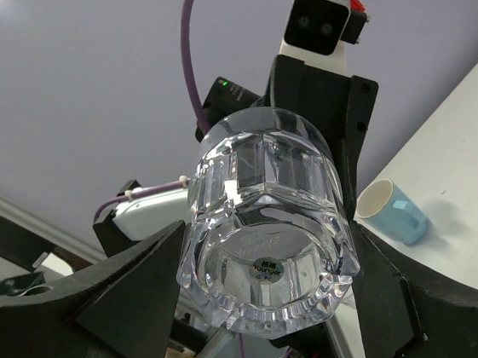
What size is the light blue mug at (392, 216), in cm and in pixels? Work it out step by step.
Actual span ≈ 12.8 cm
Edges: (365, 189), (416, 241)
Span in pixels = √((416 - 365)² + (241 - 189)²) = 73 px
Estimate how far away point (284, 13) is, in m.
0.714
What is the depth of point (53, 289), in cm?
7.6
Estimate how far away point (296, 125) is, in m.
0.162
